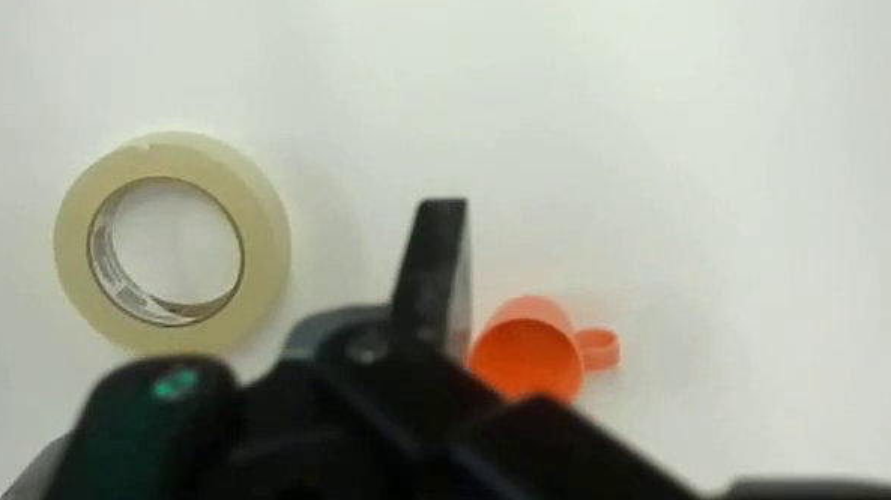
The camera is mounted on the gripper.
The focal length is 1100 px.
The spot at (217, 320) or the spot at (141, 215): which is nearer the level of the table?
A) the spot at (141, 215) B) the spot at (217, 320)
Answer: A) the spot at (141, 215)
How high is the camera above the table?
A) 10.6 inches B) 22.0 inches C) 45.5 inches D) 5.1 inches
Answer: B) 22.0 inches
